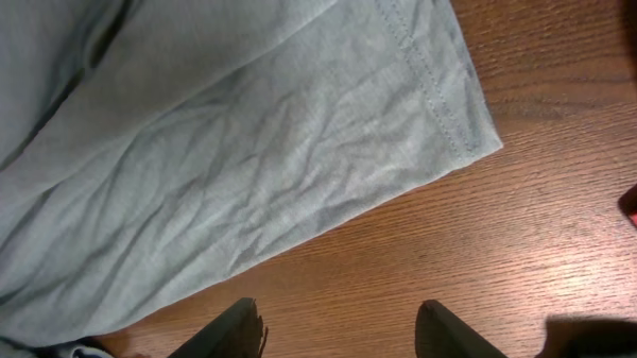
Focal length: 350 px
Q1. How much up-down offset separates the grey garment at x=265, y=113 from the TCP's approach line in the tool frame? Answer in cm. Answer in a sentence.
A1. According to the wrist camera, the grey garment at x=265, y=113 sits relative to the claw's center line at 3.4 cm up.

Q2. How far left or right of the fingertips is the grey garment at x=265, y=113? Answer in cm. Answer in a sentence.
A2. Measured sideways from the fingers, the position of the grey garment at x=265, y=113 is 3.6 cm left.

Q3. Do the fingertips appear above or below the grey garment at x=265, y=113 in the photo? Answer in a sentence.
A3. In the photo, the fingertips are below the grey garment at x=265, y=113.

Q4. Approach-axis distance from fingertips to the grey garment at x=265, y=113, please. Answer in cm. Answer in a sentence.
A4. For the fingertips to be even with the grey garment at x=265, y=113, the arm must advance 10.3 cm.

